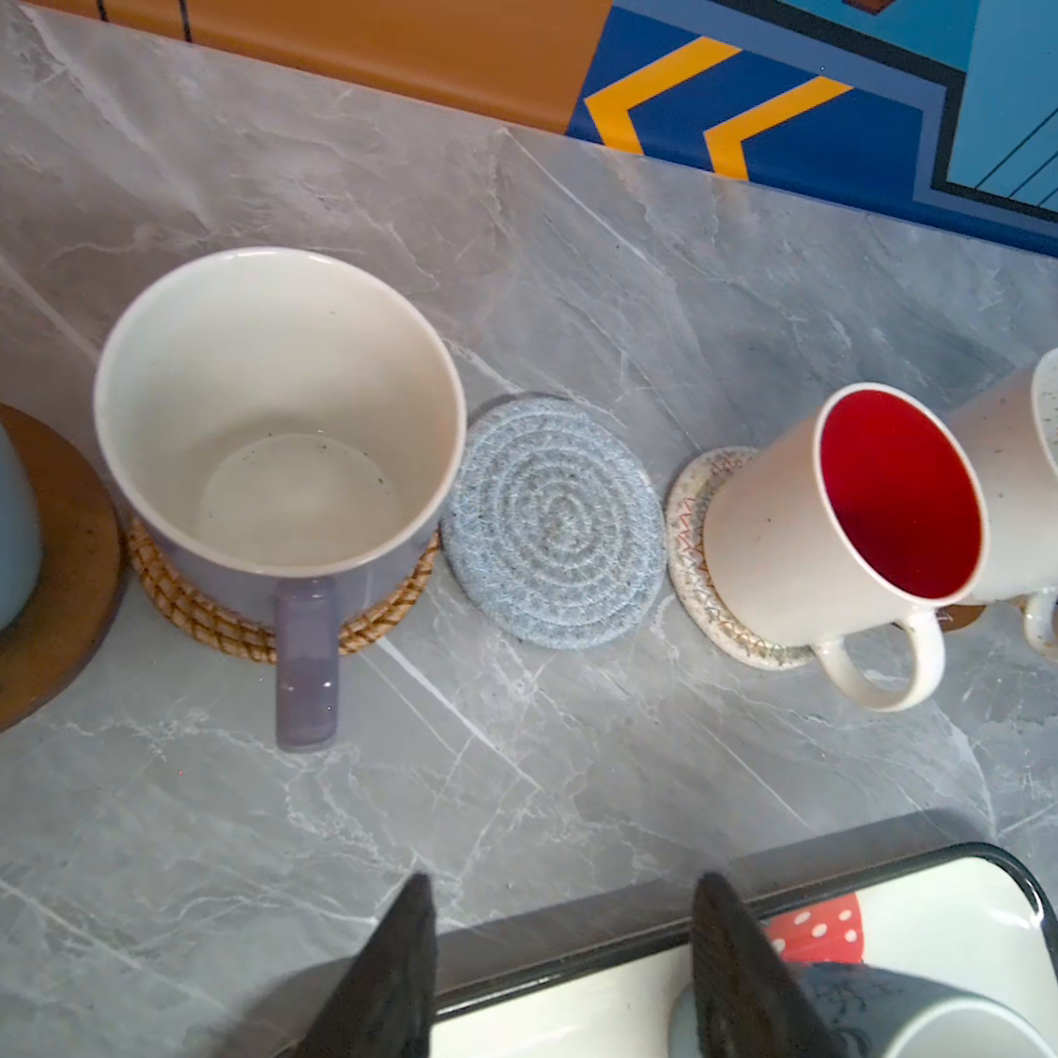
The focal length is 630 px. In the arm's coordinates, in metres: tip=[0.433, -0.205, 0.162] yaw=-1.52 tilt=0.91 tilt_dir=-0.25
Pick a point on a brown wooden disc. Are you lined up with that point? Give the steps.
Brown wooden disc: pixel (61, 585)
Going straight down, the gripper lands at: (411, 866)
Offset right in the picture ≈ -0.118 m
Offset up in the picture ≈ 0.080 m
Picture right, in the arm's axes = (cos(yaw), sin(yaw)) = (cos(-1.52), sin(-1.52)) = (0.051, -0.999)
Picture up, in the arm's axes = (-sin(yaw), cos(yaw)) = (0.999, 0.051)
Move = offset right * picture right + offset up * picture up = -0.118 * (0.051, -0.999) + 0.080 * (0.999, 0.051) = (0.074, 0.122) m
Target = tip + move = (0.433, -0.205) + (0.074, 0.122) = (0.507, -0.083) m
Distance to move = sqrt(0.074^2 + 0.122^2) = 0.143 m
Lined up (within 0.02 m)? 0.143 >= 0.02, so no
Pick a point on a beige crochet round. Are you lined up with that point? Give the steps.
Beige crochet round: pixel (695, 557)
Going straight down, the gripper lands at: (411, 866)
Offset right in the picture ≈ 0.119 m
Offset up in the picture ≈ 0.121 m
Picture right, in the arm's axes = (cos(yaw), sin(yaw)) = (cos(-1.52), sin(-1.52)) = (0.051, -0.999)
Picture up, in the arm's axes = (-sin(yaw), cos(yaw)) = (0.999, 0.051)
Move = offset right * picture right + offset up * picture up = 0.119 * (0.051, -0.999) + 0.121 * (0.999, 0.051) = (0.127, -0.113) m
Target = tip + move = (0.433, -0.205) + (0.127, -0.113) = (0.560, -0.318) m
Distance to move = sqrt(0.127^2 + (-0.113)^2) = 0.170 m
Lined up (within 0.02 m)? 0.170 >= 0.02, so no
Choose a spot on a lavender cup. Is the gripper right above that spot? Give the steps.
Lavender cup: pixel (274, 419)
Going straight down, the gripper lands at: (411, 866)
Offset right in the picture ≈ -0.064 m
Offset up in the picture ≈ 0.140 m
Picture right, in the arm's axes = (cos(yaw), sin(yaw)) = (cos(-1.52), sin(-1.52)) = (0.051, -0.999)
Picture up, in the arm's axes = (-sin(yaw), cos(yaw)) = (0.999, 0.051)
Move = offset right * picture right + offset up * picture up = -0.064 * (0.051, -0.999) + 0.140 * (0.999, 0.051) = (0.137, 0.071) m
Target = tip + move = (0.433, -0.205) + (0.137, 0.071) = (0.570, -0.134) m
Distance to move = sqrt(0.137^2 + 0.071^2) = 0.154 m
Lined up (within 0.02 m)? 0.154 >= 0.02, so no
